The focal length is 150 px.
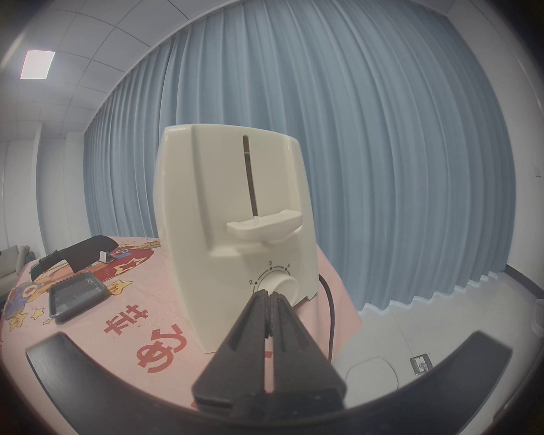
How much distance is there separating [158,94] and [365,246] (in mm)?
2024

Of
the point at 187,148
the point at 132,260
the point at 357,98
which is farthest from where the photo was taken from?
the point at 357,98

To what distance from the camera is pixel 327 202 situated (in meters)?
0.785

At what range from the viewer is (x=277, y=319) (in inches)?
2.49

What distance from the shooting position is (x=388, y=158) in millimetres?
650

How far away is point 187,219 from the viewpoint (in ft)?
0.250

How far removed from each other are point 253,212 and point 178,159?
58 millimetres

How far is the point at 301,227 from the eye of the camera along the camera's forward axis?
0.123 m

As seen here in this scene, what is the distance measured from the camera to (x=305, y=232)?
5.00 inches

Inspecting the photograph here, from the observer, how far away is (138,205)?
3.911ft

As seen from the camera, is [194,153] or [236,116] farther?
[236,116]

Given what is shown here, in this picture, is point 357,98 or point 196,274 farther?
point 357,98

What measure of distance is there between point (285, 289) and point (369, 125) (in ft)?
3.017

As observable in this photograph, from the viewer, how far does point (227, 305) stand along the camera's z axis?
85 mm

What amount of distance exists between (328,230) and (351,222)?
138 mm

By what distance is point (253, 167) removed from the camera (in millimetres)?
103

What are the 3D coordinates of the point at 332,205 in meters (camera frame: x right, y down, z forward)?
(0.319, -0.066, 0.774)

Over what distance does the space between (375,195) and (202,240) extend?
0.881 m

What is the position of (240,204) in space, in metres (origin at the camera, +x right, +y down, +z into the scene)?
(-0.020, -0.009, 0.096)

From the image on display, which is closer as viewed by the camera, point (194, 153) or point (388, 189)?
point (194, 153)

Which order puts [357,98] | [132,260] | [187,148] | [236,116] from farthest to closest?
[236,116]
[357,98]
[132,260]
[187,148]

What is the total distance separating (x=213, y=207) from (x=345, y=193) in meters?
0.815

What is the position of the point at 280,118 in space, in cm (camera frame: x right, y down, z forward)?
(4.8, -55.1, 75.1)
